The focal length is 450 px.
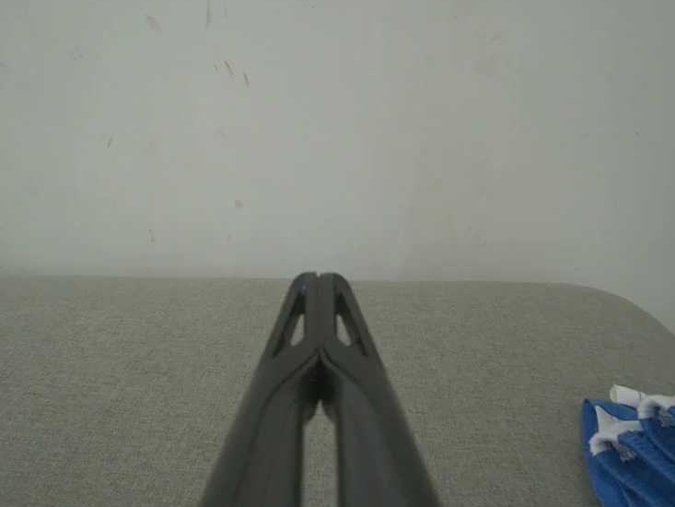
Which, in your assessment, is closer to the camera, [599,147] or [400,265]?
[599,147]

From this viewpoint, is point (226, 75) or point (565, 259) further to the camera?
point (565, 259)

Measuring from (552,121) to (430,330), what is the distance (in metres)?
0.28

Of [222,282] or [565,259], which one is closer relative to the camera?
[222,282]

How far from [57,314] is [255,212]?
0.25 meters

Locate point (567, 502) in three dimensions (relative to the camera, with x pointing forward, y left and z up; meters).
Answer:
(0.259, -0.127, -0.138)

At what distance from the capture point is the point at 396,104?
1.624 feet

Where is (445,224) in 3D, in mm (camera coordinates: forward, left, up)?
(565, -133, 36)

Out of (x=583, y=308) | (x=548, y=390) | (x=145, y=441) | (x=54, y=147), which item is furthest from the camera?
(x=54, y=147)

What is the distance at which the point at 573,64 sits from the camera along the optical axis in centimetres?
46.7

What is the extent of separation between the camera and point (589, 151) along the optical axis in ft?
1.68

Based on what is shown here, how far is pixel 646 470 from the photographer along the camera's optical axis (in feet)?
0.78

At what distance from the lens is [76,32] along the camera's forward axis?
0.47m

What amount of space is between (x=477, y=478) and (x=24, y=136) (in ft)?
1.96

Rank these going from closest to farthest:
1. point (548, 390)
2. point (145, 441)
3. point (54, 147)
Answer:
1. point (145, 441)
2. point (548, 390)
3. point (54, 147)

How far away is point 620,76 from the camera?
471 mm

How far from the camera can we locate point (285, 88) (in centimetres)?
49.1

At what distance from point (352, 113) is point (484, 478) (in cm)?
37.5

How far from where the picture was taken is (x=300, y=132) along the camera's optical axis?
51.5 cm

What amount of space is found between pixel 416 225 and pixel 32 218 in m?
0.51

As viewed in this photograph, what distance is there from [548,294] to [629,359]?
104 millimetres

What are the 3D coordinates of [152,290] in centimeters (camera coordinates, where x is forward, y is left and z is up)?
(44.6, 18.3, -3.7)

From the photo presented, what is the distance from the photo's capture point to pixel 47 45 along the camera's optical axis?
475 millimetres
